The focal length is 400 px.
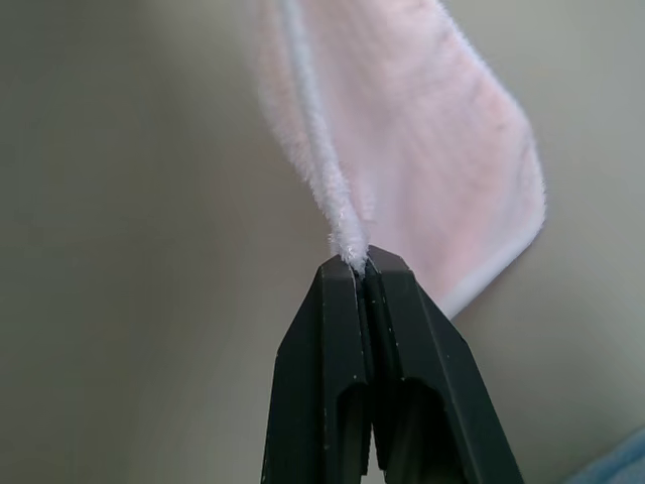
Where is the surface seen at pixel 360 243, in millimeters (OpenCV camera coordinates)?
(9, 0, 89)

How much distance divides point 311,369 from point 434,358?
19 mm

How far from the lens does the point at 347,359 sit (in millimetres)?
61

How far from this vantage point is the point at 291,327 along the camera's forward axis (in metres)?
0.068

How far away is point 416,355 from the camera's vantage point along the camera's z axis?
60 mm

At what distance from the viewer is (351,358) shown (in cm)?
6.1

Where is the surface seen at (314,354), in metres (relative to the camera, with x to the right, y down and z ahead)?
(0.000, 0.018, 0.063)

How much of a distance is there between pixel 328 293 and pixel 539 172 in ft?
0.618

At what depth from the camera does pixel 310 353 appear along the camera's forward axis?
0.209 ft

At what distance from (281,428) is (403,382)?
0.73 inches

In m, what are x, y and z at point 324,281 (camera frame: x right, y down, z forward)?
(0.001, 0.007, 0.074)

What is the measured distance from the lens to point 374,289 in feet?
0.240

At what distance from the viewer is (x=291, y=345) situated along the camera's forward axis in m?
0.065

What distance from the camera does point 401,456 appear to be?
63mm

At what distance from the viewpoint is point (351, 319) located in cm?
6.6
